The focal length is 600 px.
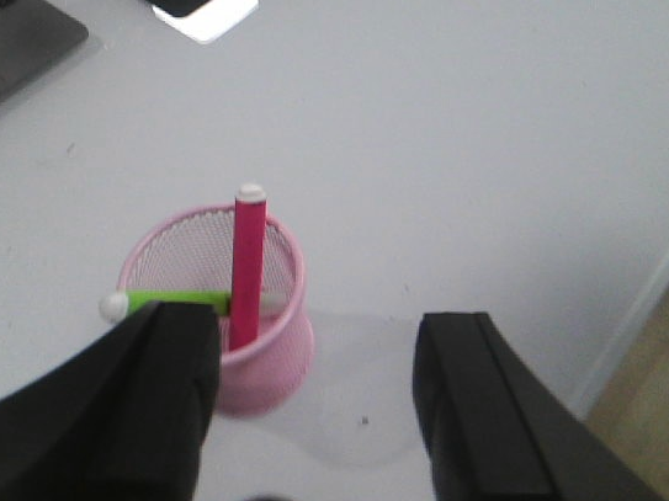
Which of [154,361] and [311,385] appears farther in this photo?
[311,385]

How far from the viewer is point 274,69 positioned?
0.49 m

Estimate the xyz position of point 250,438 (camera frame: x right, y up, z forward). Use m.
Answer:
(-0.047, -0.105, 0.346)

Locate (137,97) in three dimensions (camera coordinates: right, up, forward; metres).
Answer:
(-0.159, 0.123, 0.478)

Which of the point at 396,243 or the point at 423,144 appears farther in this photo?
the point at 423,144

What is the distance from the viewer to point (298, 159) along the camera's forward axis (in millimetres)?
441

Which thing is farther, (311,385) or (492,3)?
(492,3)

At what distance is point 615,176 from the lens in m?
0.42

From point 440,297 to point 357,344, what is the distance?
60 mm

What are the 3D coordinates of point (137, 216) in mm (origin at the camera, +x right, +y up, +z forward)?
(-139, 24, 423)

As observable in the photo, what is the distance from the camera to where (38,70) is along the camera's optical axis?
0.49m

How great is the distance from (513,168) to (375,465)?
22.4 centimetres

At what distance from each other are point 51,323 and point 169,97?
0.645ft

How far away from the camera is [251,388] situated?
314 millimetres

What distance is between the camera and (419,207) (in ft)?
1.37

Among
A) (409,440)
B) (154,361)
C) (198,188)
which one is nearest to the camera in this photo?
(154,361)

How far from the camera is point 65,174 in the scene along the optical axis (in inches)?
17.44

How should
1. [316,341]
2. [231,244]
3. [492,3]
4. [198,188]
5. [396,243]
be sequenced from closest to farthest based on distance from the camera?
[231,244] → [316,341] → [396,243] → [198,188] → [492,3]

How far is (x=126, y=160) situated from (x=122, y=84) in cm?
8.1

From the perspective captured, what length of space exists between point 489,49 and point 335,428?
32.4cm

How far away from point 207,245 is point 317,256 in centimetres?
10.0

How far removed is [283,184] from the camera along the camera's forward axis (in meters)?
0.43

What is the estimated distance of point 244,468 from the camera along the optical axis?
1.114ft
